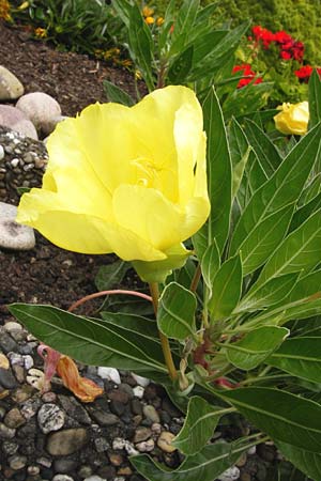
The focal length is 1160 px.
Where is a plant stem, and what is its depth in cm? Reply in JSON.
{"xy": [163, 336], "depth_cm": 62.4}
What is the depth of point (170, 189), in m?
0.53
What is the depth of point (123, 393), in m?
0.79
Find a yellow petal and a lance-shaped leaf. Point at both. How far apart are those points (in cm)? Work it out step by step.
Yellow petal: at (80, 229), depth ≈ 50.5 cm
Lance-shaped leaf: at (216, 173), depth ≈ 64.4 cm
Offset across the image ≈ 7.4 cm
Depth offset = 64.4 - 50.5 = 13.9 cm
Straight-line distance = √(offset across the image² + depth offset²) = √(7.4² + 13.9²) = 15.7 cm
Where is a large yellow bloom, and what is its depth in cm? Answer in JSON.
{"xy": [124, 177], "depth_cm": 53.9}
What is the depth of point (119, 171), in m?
0.54
